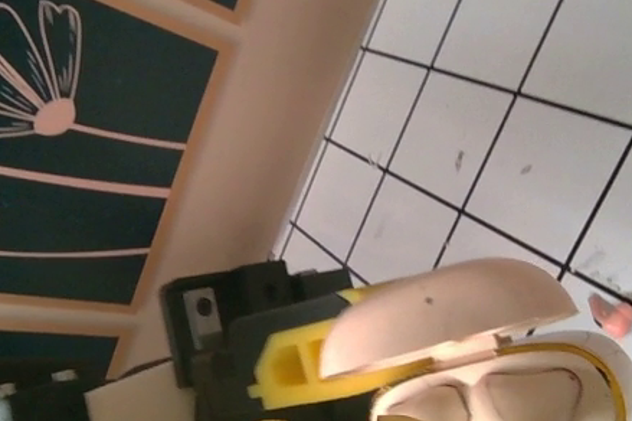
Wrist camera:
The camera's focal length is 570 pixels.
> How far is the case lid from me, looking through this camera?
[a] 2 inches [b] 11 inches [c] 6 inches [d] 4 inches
d
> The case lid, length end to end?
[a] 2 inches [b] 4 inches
a
